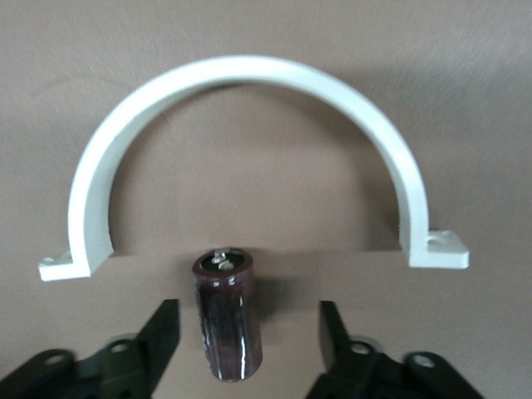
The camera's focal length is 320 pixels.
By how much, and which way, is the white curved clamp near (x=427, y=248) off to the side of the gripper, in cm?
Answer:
From here, 8.1 cm to the right.
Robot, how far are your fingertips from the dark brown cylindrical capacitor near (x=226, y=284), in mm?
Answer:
I estimate 35 mm.
